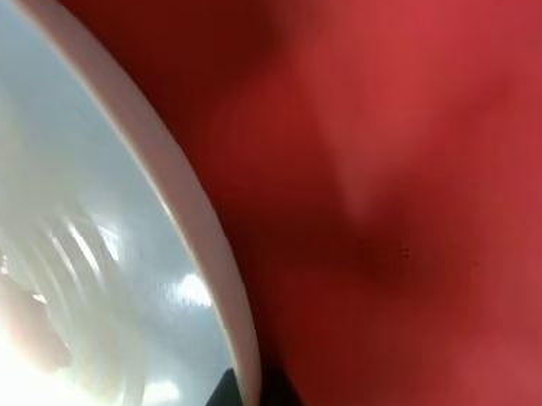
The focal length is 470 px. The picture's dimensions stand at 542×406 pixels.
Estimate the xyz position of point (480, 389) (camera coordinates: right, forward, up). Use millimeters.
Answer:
(35, 79, -31)

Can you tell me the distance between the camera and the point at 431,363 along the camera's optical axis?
8.0 centimetres

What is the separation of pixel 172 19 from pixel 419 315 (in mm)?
62

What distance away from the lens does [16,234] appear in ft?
0.369

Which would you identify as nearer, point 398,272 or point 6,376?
point 398,272

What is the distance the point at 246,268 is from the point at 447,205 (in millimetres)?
38

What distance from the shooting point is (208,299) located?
0.310ft

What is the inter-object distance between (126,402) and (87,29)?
0.089 metres

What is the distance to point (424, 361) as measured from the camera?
3.17 inches

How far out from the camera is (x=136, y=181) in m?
0.091

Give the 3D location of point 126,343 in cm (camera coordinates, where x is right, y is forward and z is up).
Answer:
(-3.5, 11.0, -3.4)

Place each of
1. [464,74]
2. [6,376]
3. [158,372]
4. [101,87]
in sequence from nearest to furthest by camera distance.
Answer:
[464,74], [101,87], [158,372], [6,376]

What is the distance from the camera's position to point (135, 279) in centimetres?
10.2

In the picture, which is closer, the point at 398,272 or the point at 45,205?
the point at 398,272

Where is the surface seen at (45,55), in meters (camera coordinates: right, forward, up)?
(-0.043, 0.088, 0.028)

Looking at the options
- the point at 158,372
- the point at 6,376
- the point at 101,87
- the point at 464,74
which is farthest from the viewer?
the point at 6,376

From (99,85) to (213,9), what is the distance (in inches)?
1.10

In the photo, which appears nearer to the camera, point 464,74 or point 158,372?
point 464,74

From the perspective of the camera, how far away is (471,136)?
0.065m

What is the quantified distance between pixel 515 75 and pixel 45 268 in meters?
0.105

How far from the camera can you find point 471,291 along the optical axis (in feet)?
0.238

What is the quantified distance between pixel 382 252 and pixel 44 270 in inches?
3.26

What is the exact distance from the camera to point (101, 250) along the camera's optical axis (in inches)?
4.07
